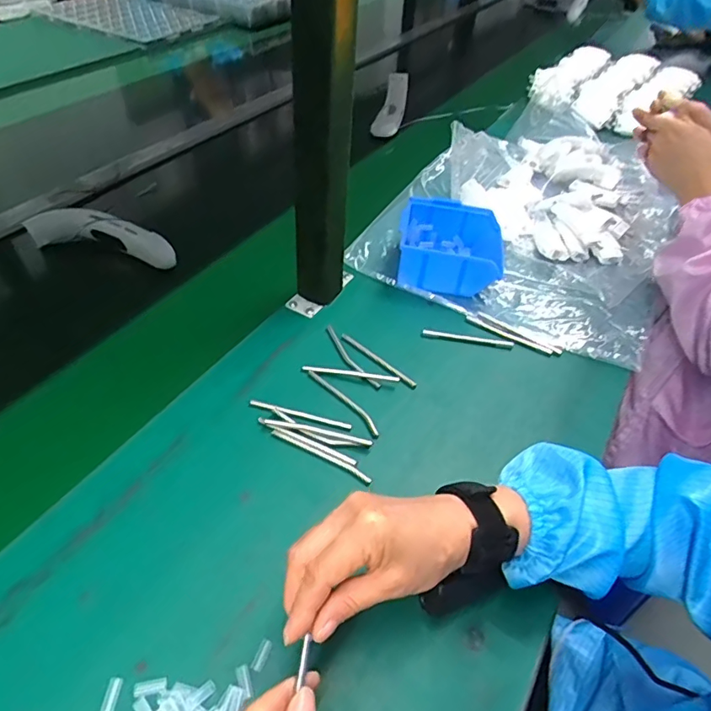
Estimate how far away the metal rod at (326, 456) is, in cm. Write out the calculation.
Opposite edges: (273, 428), (371, 480)
Real size ≈ 10.6 cm
Size in the image = √((371 − 273)² + (480 − 428)²) = 111 px
Focal length ≈ 500 px
Depth = focal length × real size ÷ size in the image = 500 × 10.6 ÷ 111 = 47.7 cm
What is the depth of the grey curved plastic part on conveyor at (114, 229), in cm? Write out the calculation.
Opposite edges: (22, 223), (174, 251)
Real size ≈ 20.2 cm
Size in the image = √((174 − 22)² + (251 − 223)²) = 155 px
Depth = focal length × real size ÷ size in the image = 500 × 20.2 ÷ 155 = 65.2 cm
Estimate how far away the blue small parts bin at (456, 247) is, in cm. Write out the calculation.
Opposite edges: (399, 248), (503, 248)
Real size ≈ 13.8 cm
Size in the image = 503 − 399 = 104 px
Depth = focal length × real size ÷ size in the image = 500 × 13.8 ÷ 104 = 66.3 cm
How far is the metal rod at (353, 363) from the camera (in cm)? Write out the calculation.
Opposite edges: (325, 329), (376, 390)
Real size ≈ 8.9 cm
Size in the image = √((376 − 325)² + (390 − 329)²) = 80 px
Depth = focal length × real size ÷ size in the image = 500 × 8.9 ÷ 80 = 55.6 cm
